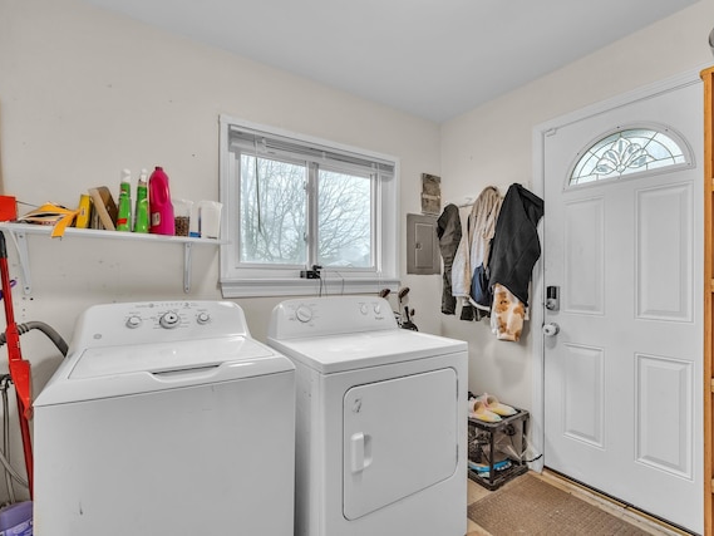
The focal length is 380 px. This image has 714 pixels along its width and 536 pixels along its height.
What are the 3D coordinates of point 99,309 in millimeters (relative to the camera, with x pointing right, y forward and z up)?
(-1025, 1550, -165)

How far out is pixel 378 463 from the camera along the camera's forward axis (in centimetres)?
148

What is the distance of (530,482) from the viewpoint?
2.11 meters

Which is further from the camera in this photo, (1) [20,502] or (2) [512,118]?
(2) [512,118]

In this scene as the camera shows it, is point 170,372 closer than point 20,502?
Yes

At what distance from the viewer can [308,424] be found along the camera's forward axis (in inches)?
57.4

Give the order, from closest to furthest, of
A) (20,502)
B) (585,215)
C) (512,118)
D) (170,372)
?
(170,372), (20,502), (585,215), (512,118)

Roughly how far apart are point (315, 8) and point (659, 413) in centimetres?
247

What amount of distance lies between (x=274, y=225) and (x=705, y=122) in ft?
6.48

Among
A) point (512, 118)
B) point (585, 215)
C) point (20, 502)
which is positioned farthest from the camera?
point (512, 118)

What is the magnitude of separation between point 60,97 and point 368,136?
1.61 m

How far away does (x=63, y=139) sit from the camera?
65.8 inches

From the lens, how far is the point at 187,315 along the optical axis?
166 cm

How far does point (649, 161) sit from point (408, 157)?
145cm

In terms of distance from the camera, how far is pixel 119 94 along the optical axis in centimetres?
178

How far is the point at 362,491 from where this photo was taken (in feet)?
4.76

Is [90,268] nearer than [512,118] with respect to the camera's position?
Yes

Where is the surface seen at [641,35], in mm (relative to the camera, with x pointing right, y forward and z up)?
(1385, 1770, 1128)

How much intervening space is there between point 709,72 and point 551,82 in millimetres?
1136

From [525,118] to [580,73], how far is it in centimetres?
36

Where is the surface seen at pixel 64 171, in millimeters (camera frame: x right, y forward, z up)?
(-1251, 1671, 415)

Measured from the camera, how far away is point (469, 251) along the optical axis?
8.20 feet

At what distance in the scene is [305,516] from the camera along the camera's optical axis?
1.46 metres
